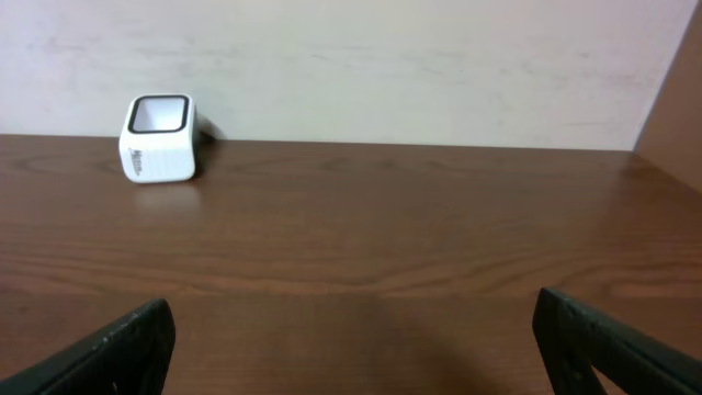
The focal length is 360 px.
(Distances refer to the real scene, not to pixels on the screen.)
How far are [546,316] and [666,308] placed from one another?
333 mm

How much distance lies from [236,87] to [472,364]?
50.5 centimetres

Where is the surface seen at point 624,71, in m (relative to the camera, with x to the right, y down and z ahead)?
(0.439, -0.197, 0.559)

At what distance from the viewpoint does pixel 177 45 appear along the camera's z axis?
1.751ft

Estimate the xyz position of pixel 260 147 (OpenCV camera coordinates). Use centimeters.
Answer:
(-14.4, -8.0, 58.7)

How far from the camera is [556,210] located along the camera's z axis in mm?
451

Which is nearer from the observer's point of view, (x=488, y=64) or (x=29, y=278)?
(x=29, y=278)

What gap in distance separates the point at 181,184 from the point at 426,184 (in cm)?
33.1

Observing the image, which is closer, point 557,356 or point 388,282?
point 557,356

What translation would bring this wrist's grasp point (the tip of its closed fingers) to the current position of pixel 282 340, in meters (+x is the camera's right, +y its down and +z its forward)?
(-0.051, 0.077, 0.181)

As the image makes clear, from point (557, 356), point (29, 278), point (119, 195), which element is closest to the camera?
point (557, 356)

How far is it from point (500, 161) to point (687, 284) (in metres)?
0.278

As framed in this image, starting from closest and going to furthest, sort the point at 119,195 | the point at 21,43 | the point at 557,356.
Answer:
the point at 557,356
the point at 119,195
the point at 21,43

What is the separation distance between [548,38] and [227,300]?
57.0 centimetres

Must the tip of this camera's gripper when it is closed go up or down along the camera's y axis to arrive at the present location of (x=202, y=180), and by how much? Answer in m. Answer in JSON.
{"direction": "up", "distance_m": 0.056}

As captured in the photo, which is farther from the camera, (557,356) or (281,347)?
(281,347)

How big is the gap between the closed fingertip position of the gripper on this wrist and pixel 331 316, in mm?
213

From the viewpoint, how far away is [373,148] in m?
0.598

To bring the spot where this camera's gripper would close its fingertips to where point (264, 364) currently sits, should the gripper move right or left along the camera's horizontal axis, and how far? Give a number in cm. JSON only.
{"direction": "left", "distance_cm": 6.0}

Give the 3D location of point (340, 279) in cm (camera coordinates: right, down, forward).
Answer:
(-0.7, 7.8, 33.4)

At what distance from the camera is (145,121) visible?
0.478 meters

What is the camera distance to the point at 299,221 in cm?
41.3

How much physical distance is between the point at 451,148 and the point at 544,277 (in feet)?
1.013

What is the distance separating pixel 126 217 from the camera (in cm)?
40.6

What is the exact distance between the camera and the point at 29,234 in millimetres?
374

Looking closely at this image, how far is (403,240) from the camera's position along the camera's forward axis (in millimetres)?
387

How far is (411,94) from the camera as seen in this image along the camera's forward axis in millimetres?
575
